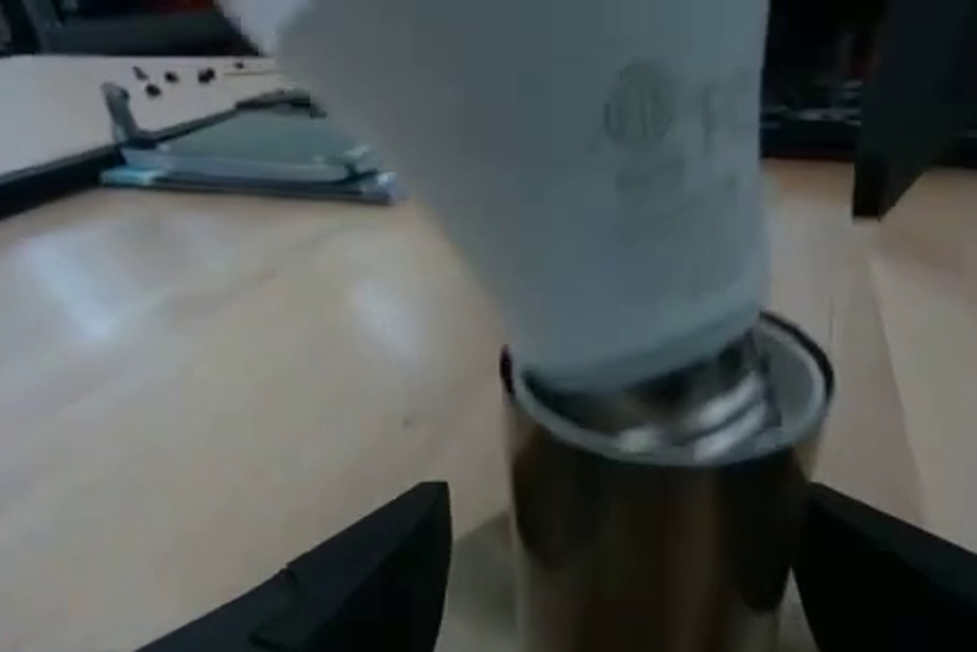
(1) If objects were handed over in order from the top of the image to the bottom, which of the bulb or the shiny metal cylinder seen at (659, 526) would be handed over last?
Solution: the shiny metal cylinder
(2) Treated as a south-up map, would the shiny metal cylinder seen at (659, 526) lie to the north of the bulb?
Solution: yes
